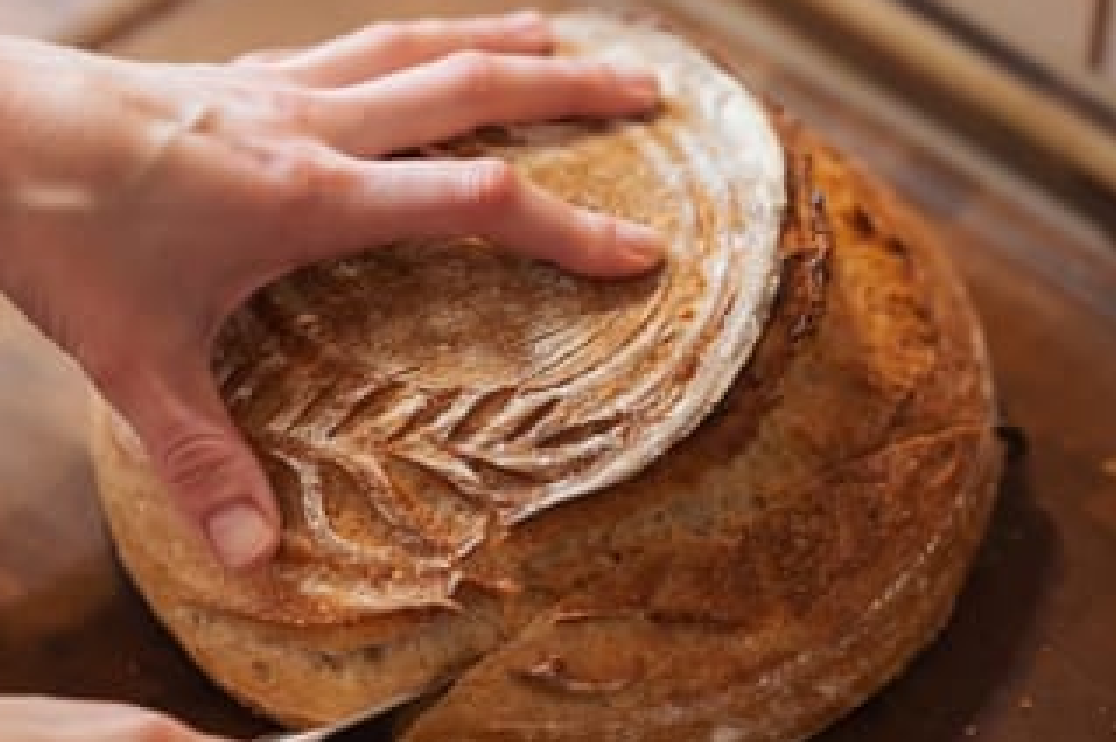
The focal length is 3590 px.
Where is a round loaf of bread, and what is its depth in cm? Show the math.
Position in the image: (599, 463)
Opposite edges: (173, 631), (970, 316)
Size in the image = √((970 - 173)² + (631 - 316)²) = 857 px
True size ≈ 20.5 cm
Depth = focal length · true size / size in the image = 3590 · 20.5 / 857 = 85.9 cm
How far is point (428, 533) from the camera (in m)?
0.85
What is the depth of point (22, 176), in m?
0.84
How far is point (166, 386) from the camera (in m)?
0.85
